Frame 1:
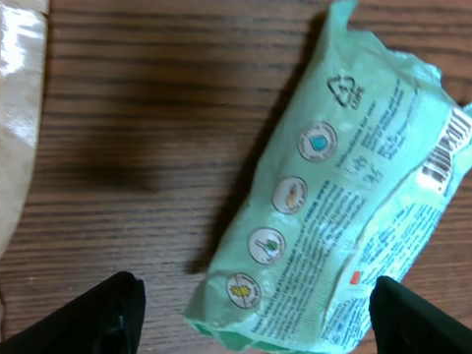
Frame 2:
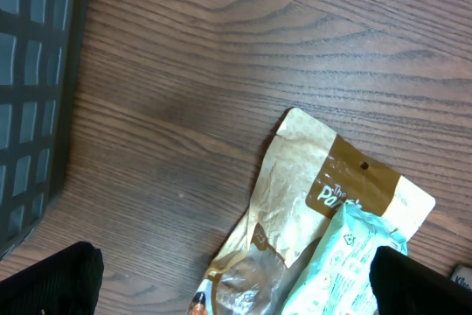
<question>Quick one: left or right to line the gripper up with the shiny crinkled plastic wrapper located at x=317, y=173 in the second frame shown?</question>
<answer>Right.</answer>
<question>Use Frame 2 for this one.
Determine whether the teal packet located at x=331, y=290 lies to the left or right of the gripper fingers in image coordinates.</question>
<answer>Right.</answer>
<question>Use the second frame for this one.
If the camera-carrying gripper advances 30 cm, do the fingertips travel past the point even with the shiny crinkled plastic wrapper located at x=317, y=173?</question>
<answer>Yes.</answer>
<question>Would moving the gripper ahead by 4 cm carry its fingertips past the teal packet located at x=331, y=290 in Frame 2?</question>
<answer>No.</answer>
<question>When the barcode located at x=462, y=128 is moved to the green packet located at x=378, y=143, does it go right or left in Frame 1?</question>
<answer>Left.</answer>
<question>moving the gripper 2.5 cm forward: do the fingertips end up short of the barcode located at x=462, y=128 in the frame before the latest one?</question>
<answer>Yes.</answer>
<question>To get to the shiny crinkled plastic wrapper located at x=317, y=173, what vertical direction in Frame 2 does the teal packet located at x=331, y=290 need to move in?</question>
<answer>Up.</answer>
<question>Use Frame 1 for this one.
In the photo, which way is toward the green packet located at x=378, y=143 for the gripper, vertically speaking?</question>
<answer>Up.</answer>
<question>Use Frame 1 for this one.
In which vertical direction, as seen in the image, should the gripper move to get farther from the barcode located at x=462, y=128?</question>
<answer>Down.</answer>
